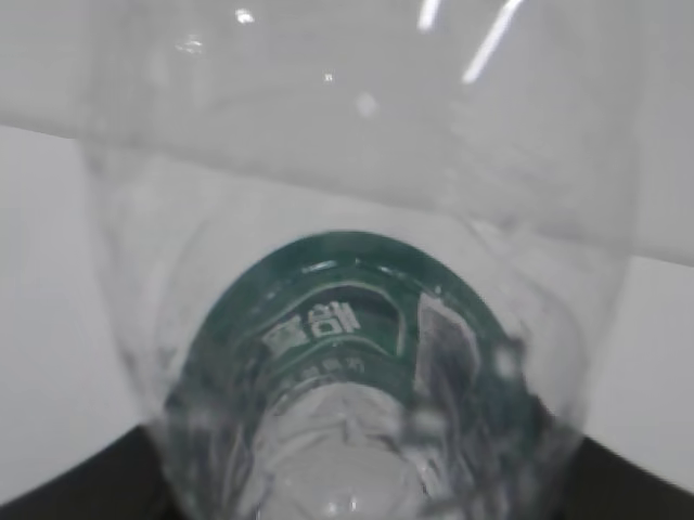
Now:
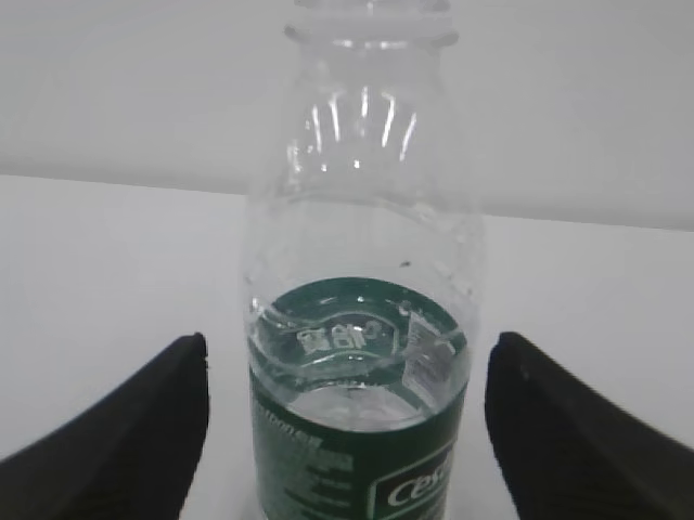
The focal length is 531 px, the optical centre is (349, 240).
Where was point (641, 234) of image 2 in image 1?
[627, 262]
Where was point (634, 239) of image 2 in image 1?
[621, 266]
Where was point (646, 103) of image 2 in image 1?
[646, 162]
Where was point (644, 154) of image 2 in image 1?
[639, 200]
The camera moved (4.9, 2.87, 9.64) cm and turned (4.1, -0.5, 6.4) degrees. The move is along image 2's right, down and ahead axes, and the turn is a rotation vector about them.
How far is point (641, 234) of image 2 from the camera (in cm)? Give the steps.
In image 1: (627, 262)
Lens distortion: small
Corrected for the turn = (627, 262) rotated by (-4.1, 0.5, -6.4) degrees = (637, 269)
Parallax in y = 269 - 234 = 35 px
Pixels from centre = 269 - 240 = 29 px
Depth = (focal length * move down - pixels from centre * move ahead) / parallax = (531 * 2.87 - 29 * 9.64) / 35 = (1523.97 - 279.56) / 35 = 1244.41 / 35 = 35.6 cm
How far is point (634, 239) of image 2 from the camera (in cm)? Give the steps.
In image 1: (621, 266)
Lens distortion: small
Corrected for the turn = (621, 266) rotated by (-4.1, 0.5, -6.4) degrees = (631, 273)
Parallax in y = 273 - 239 = 34 px
Pixels from centre = 273 - 240 = 33 px
Depth = (focal length * move down - pixels from centre * move ahead) / parallax = (531 * 2.87 - 33 * 9.64) / 34 = (1523.97 - 318.12) / 34 = 1205.85 / 34 = 35.5 cm
